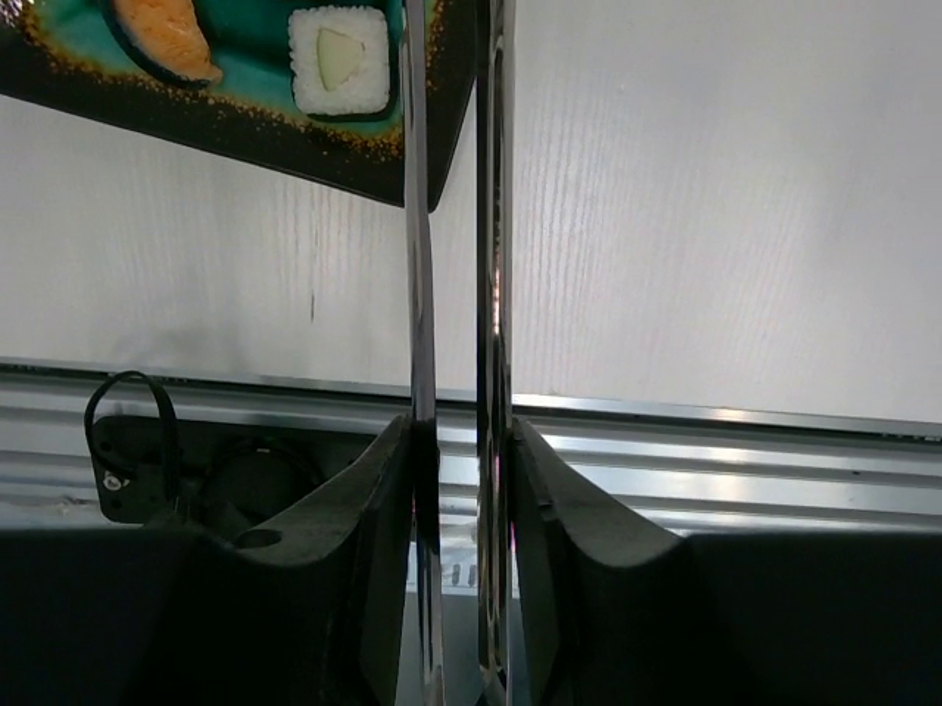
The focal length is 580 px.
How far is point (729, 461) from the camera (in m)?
0.352
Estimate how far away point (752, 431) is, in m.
0.349
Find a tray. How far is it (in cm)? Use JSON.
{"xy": [64, 59], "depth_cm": 24.0}
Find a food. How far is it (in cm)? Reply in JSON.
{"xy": [339, 43], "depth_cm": 22.9}
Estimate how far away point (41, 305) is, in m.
0.300
